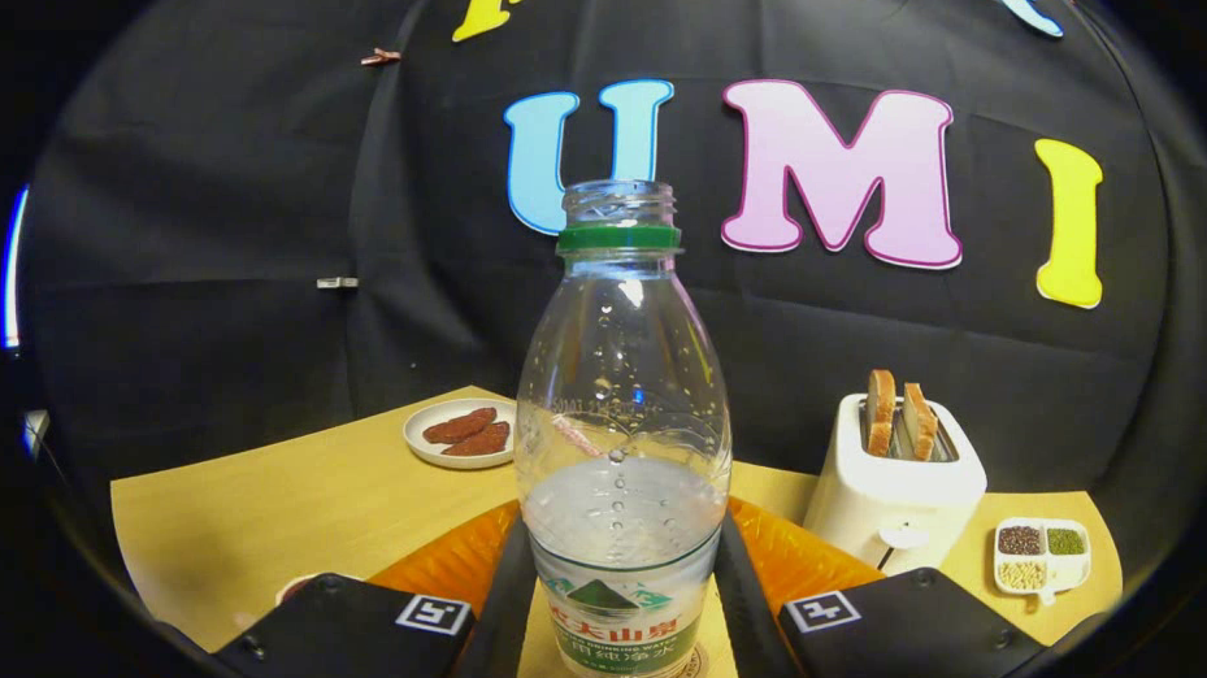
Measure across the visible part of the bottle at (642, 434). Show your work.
Real size ≈ 5.4 cm
Edge pixels: (519, 434), (729, 434)
Apparent size = 729 - 519 = 210 px
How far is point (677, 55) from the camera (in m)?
0.558
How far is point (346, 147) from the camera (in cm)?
85.1
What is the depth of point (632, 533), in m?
0.095
